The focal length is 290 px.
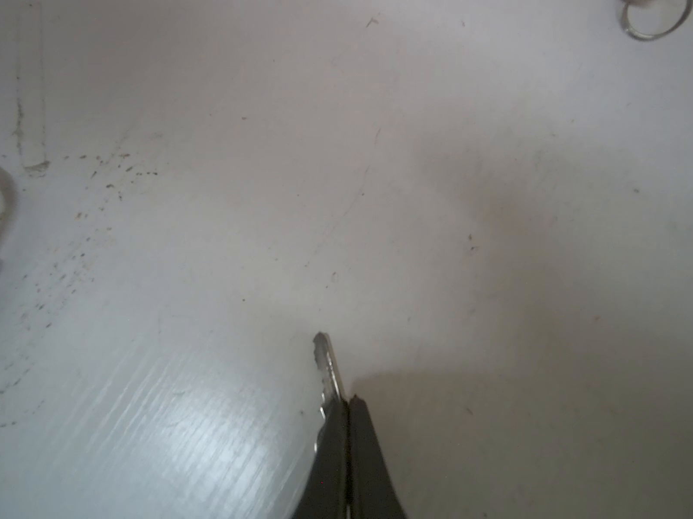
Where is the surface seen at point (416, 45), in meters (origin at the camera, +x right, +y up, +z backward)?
(0.032, 0.091, -0.130)

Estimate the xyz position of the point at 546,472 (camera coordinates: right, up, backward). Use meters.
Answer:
(0.067, -0.067, -0.099)

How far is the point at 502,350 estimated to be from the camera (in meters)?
0.106

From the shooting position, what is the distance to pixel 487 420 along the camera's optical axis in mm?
102

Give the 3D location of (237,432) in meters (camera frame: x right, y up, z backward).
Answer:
(-0.038, -0.057, -0.104)

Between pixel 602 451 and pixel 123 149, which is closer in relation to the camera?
pixel 602 451

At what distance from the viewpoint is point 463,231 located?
0.114 metres

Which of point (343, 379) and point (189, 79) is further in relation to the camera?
point (189, 79)

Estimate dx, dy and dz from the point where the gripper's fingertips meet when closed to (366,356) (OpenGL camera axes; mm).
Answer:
(8, 15, -11)

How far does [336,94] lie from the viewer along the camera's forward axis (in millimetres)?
127

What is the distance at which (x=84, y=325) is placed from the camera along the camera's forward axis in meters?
0.112

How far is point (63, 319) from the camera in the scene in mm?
113

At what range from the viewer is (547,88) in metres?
0.124

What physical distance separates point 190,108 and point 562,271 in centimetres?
16.6

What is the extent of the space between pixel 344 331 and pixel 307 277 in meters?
0.024

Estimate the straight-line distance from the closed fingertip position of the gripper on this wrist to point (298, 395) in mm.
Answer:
19

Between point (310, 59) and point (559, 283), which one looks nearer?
point (559, 283)

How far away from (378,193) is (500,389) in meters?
0.081

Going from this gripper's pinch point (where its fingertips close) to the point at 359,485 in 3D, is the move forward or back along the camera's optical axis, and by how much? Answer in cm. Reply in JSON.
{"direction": "back", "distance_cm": 3.2}

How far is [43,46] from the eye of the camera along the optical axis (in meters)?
0.136

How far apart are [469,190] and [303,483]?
4.64 inches

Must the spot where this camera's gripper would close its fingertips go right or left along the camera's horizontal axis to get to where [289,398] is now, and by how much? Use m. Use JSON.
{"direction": "left", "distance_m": 0.020}

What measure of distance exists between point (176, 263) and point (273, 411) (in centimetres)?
6.5

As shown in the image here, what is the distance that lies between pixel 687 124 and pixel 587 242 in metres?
0.069

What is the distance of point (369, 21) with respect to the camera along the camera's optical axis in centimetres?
13.3
